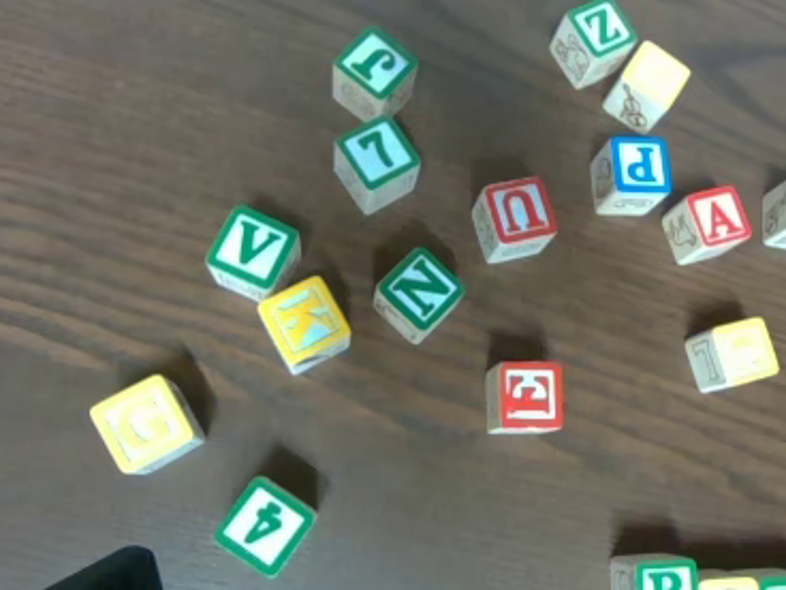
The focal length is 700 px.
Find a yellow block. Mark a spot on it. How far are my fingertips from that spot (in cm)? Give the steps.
Where the fingertips would meet: at (484, 588), depth ≈ 9.5 cm
Yellow block: at (142, 417), depth ≈ 27.5 cm
Ahead = object depth - fingertip depth = 27.5 - 9.5 = 18.0 cm
Right of the fingertips ≈ -13.8 cm
Down from the fingertips ≈ -0.4 cm
Distance = sqrt(ahead^2 + right^2 + down^2) = sqrt(18.0^2 + (-13.8)^2 + (-0.4)^2) = 22.7 cm
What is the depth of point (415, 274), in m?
0.311
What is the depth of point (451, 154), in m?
0.359
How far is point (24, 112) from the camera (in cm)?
31.7
